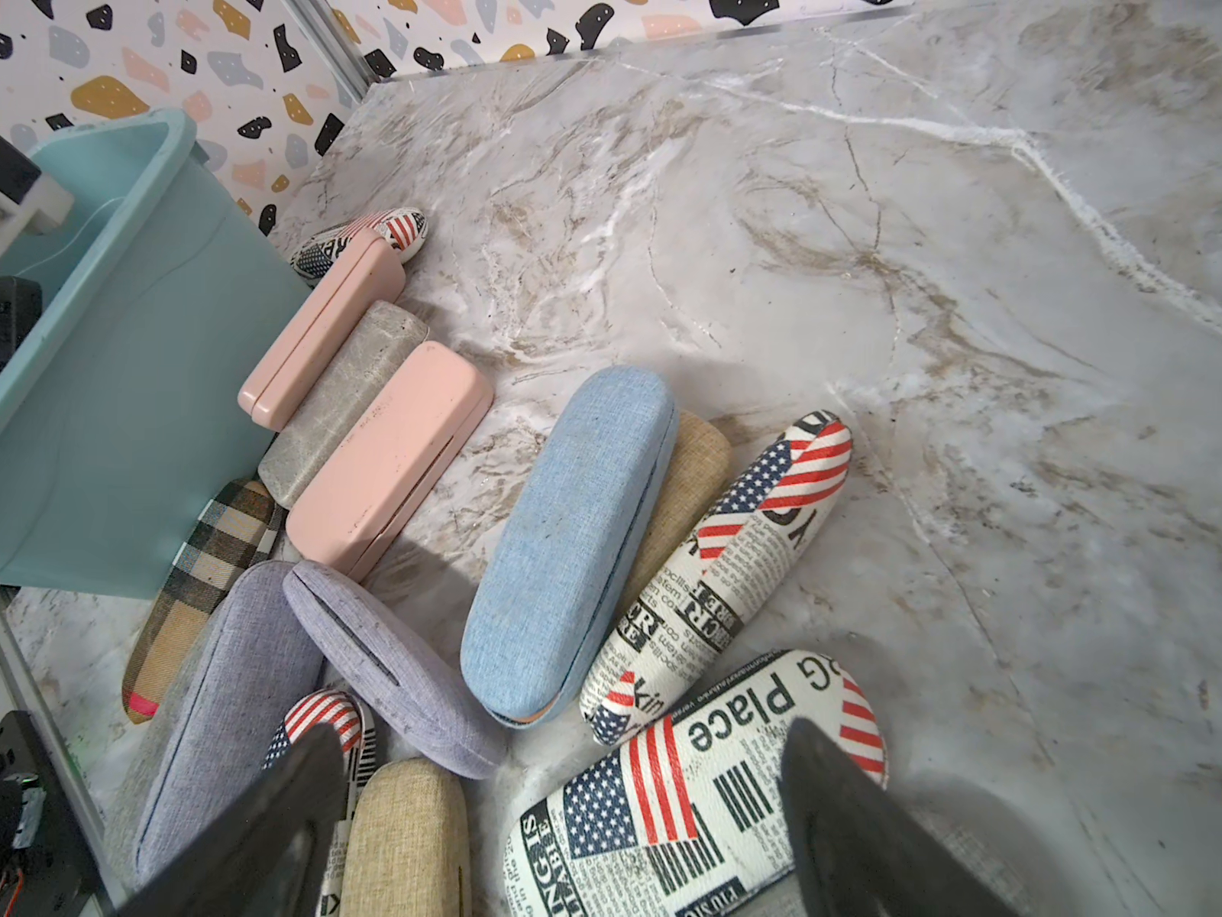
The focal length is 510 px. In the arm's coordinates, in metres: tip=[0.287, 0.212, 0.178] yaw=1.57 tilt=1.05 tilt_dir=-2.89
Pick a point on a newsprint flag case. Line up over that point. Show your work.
Newsprint flag case: at (680, 801)
Where the gripper would land: (694, 765)
Gap right in the image: about -0.007 m
Gap up in the image: about -0.010 m
Image right, in the arm's axes = (cos(yaw), sin(yaw)) = (cos(1.57), sin(1.57)) = (0.001, 1.000)
Image up, in the arm's axes = (-sin(yaw), cos(yaw)) = (-1.000, 0.001)
Move = gap right * image right + gap up * image up = -0.007 * (0.001, 1.000) + (-0.010) * (-1.000, 0.001) = (0.010, -0.007) m
Target = tip + move = (0.287, 0.212) + (0.010, -0.007) = (0.297, 0.205) m
Distance to move = sqrt(0.010^2 + (-0.007)^2) = 0.012 m
Lined up before the move (within 0.02 m)? 0.012 < 0.02, so yes
